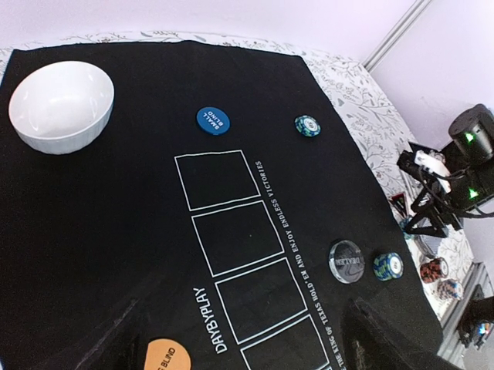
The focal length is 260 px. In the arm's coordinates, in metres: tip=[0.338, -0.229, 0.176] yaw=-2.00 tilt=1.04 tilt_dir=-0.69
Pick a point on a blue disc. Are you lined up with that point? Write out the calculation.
Blue disc: pixel (213, 121)
Where the gripper would land if lowered vertically: (176, 318)
Error right in the image ≈ 0.021 m
Error up in the image ≈ 0.254 m
Image right, in the arm's axes = (cos(yaw), sin(yaw)) = (cos(-2.00), sin(-2.00)) = (-0.416, -0.909)
Image up, in the arm's axes = (-sin(yaw), cos(yaw)) = (0.909, -0.416)
Move = error right · image right + error up · image up = 0.021 · (-0.416, -0.909) + 0.254 · (0.909, -0.416) = (0.222, -0.125) m
Target = tip + move = (0.338, -0.229) + (0.222, -0.125) = (0.560, -0.354) m
Length of the move = √(0.222² + (-0.125)²) = 0.255 m
Lined up (within 0.02 m)? 0.255 ≥ 0.02, so no
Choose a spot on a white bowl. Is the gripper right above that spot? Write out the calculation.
White bowl: pixel (60, 105)
Where the gripper would land if lowered vertically: (176, 318)
Error right in the image ≈ -0.177 m
Error up in the image ≈ 0.204 m
Image right, in the arm's axes = (cos(yaw), sin(yaw)) = (cos(-2.00), sin(-2.00)) = (-0.416, -0.909)
Image up, in the arm's axes = (-sin(yaw), cos(yaw)) = (0.909, -0.416)
Move = error right · image right + error up · image up = -0.177 · (-0.416, -0.909) + 0.204 · (0.909, -0.416) = (0.259, 0.076) m
Target = tip + move = (0.338, -0.229) + (0.259, 0.076) = (0.597, -0.153) m
Length of the move = √(0.259² + 0.076²) = 0.270 m
Lined up (within 0.02 m)? 0.270 ≥ 0.02, so no
